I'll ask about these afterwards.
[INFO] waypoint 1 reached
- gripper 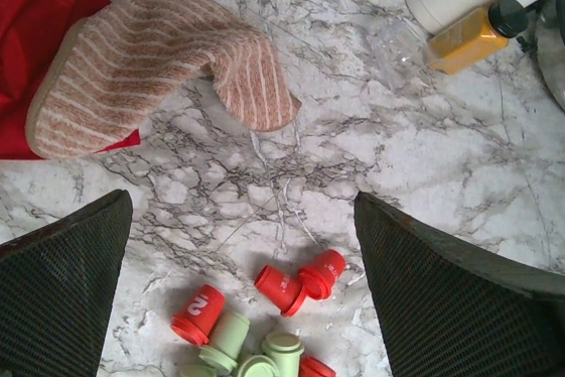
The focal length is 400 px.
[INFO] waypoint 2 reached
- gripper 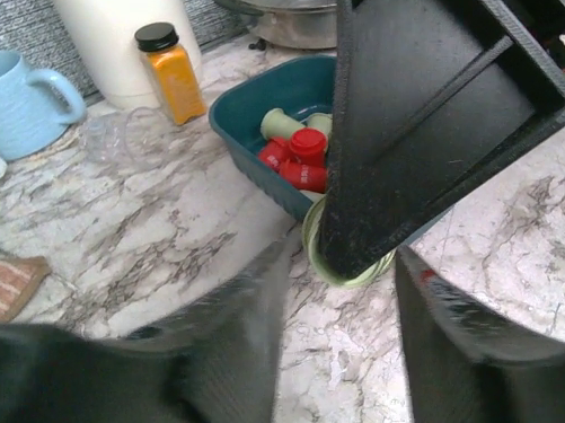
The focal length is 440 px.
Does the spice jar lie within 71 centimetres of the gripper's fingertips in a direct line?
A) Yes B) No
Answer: A
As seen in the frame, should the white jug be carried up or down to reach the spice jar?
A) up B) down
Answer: B
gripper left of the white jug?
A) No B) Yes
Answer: A
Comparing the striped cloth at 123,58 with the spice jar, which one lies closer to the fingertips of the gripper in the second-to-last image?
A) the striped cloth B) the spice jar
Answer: A
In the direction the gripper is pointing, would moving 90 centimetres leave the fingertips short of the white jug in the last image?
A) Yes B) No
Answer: B
